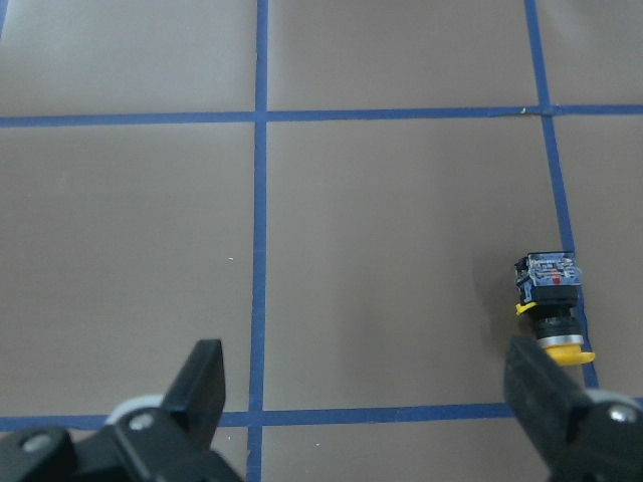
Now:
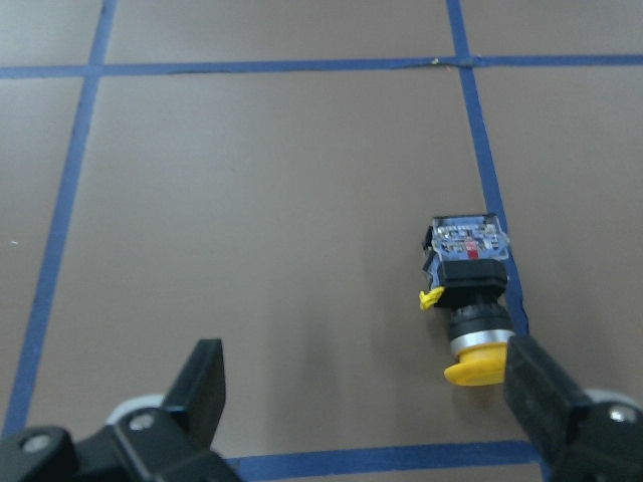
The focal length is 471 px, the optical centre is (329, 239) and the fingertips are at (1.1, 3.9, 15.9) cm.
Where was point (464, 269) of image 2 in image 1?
[550, 292]
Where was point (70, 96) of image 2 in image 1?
[247, 139]
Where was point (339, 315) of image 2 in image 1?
[458, 316]
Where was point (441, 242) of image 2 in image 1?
[535, 271]
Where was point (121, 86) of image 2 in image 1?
[283, 130]
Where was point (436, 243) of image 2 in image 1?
[531, 272]
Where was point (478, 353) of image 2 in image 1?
[558, 350]
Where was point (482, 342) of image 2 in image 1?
[561, 342]
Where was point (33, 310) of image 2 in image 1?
[254, 308]
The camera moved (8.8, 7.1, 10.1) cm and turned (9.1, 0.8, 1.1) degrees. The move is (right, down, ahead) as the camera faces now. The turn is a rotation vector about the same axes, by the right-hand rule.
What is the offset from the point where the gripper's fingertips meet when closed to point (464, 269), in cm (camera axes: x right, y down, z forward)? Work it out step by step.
Match in image 1: (550, 292)
Lens distortion: small
Without the rotation = (550, 292) rotated by (-9.1, -0.8, -1.1) degrees = (550, 365)
Parallax in y = 365 - 269 = 96 px
Pixels from centre = 365 - 239 = 126 px
Depth = (focal length * move down - pixels from centre * move ahead) / parallax = (471 * 7.1 - 126 * 10.1) / 96 = (3344.1 - 1272.6) / 96 = 2071.5 / 96 = 21.6 cm
Right of the camera = (x - centre x) * depth / focal length = (464 - 329) * 21.6 / 471 = 6.2 cm
Down from the camera = (y - centre y) * depth / focal length = (269 - 239) * 21.6 / 471 = 1.4 cm
Offset = (right, down, depth) - fingertips = (6.2, 1.4, 21.6) - (1.1, 3.9, 15.9) = (5.1, -2.5, 5.7) cm
Between the fingers? no
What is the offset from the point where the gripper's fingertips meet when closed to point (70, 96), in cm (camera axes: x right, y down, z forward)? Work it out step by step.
Match in image 1: (247, 139)
Lens distortion: small
Without the rotation = (247, 139) rotated by (-9.1, -0.8, -1.1) degrees = (241, 217)
Parallax in x = 241 - 70 = 171 px
Pixels from centre = 241 - 329 = -88 px
Depth = (focal length * move right - pixels from centre * move ahead) / parallax = (471 * 8.8 - (-88) * 10.1) / 171 = (4144.8 - (-888.8)) / 171 = 5033.6 / 171 = 29.4 cm
Right of the camera = (x - centre x) * depth / focal length = (70 - 329) * 29.4 / 471 = -16.2 cm
Down from the camera = (y - centre y) * depth / focal length = (96 - 239) * 29.4 / 471 = -8.9 cm
Offset = (right, down, depth) - fingertips = (-16.2, -8.9, 29.4) - (1.1, 3.9, 15.9) = (-17.3, -12.8, 13.5) cm
Between the fingers? no
